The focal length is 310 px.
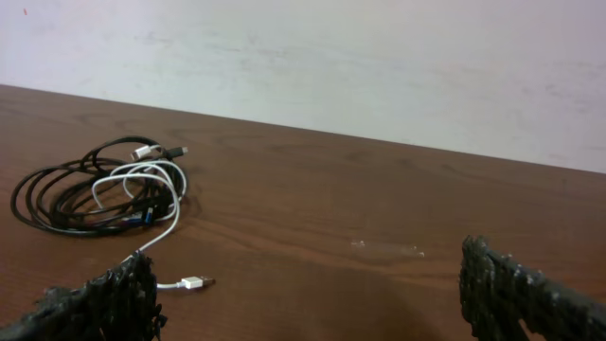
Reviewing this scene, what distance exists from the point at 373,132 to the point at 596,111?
0.367m

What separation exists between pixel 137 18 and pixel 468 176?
665 mm

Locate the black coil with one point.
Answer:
(57, 194)

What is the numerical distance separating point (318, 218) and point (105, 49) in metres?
0.574

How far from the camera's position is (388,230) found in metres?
0.376

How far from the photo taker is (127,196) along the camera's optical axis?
39.8cm

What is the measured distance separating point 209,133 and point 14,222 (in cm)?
30.8

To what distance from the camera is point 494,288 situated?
77 mm

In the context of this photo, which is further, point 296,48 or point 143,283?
point 296,48

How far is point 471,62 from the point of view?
0.513 meters

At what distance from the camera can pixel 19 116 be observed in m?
0.582

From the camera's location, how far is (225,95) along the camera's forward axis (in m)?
0.625

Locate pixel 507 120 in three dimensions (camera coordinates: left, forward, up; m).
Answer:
(-0.373, 0.548, 0.087)

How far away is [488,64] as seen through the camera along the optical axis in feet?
1.674

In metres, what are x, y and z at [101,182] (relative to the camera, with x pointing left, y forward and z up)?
(0.271, 0.418, -0.018)

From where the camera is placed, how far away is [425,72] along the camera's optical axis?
53.4cm

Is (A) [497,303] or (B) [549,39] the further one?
(B) [549,39]

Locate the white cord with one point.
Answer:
[176,205]

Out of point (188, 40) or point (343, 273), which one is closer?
point (343, 273)
